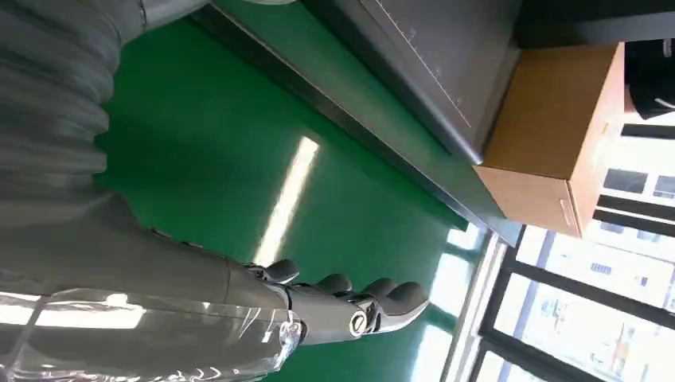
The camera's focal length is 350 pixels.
In the real scene, the spot at pixel column 536, row 58 and the spot at pixel column 561, row 22 are separated by 6 cm, point to point.
The camera is separated from the spot at pixel column 577, row 68 by 44 cm.
The camera depth at the spot at pixel column 137, row 200 is 26 cm.
Given the spot at pixel column 124, row 73 and the spot at pixel column 551, row 17, the farther one from the lens is the spot at pixel column 551, row 17.
